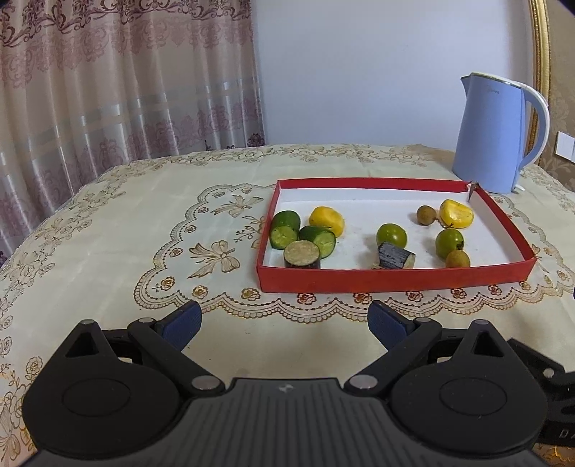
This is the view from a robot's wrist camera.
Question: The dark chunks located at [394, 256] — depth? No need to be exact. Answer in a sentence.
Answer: The distance between the camera and the dark chunks located at [394, 256] comes out to 23 cm.

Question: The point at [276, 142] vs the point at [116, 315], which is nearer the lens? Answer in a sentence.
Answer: Of the two, the point at [276, 142] and the point at [116, 315], the one nearest the camera is the point at [116, 315].

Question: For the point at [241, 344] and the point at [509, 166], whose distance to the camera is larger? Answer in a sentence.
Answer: Of the two, the point at [241, 344] and the point at [509, 166], the farther is the point at [509, 166].

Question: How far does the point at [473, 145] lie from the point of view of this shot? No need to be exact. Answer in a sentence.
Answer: The distance between the lens and the point at [473, 145] is 40 cm.

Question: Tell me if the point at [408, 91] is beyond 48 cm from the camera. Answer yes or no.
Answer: yes

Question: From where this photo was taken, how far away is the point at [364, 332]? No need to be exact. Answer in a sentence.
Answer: The picture puts the point at [364, 332] at a depth of 21 cm.

